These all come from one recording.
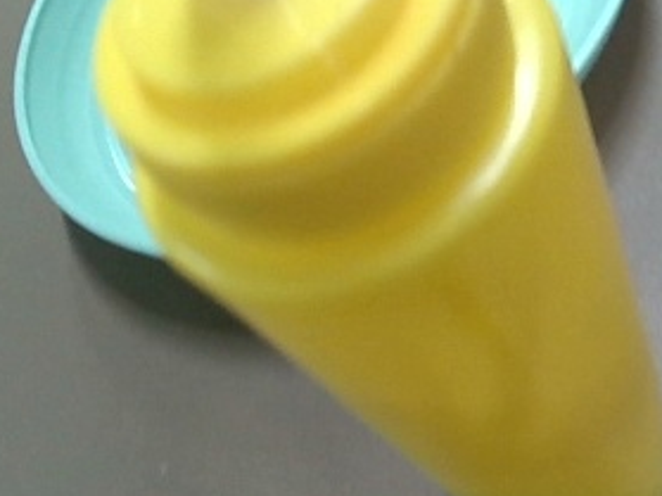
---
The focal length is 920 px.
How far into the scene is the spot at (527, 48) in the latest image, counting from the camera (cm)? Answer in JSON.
{"value_cm": 8.5}
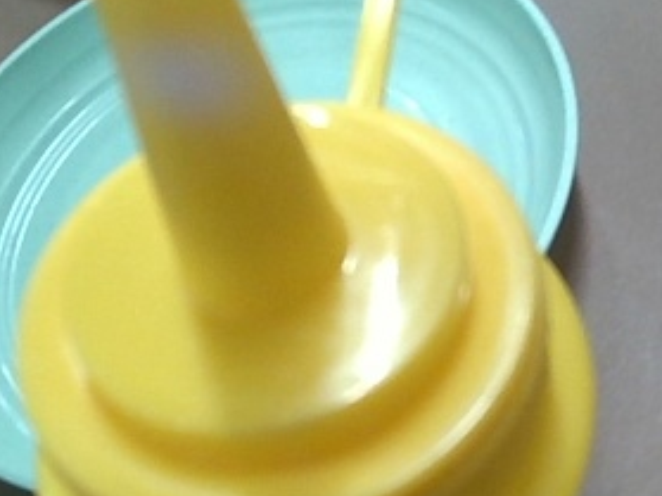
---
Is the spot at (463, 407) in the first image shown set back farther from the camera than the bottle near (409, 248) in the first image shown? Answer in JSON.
{"value": true}
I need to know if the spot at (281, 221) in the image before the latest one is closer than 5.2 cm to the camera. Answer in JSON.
{"value": false}
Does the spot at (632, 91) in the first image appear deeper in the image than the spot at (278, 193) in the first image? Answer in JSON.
{"value": true}
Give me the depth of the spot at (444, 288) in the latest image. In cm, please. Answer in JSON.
{"value_cm": 5.9}
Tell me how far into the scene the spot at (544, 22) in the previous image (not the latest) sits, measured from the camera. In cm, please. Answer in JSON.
{"value_cm": 8.8}
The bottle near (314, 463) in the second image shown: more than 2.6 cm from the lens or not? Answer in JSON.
{"value": true}
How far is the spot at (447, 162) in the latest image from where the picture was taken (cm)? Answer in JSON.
{"value_cm": 6.8}
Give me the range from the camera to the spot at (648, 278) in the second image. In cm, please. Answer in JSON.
{"value_cm": 23.1}
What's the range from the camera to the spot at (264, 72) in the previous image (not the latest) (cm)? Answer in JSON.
{"value_cm": 7.8}
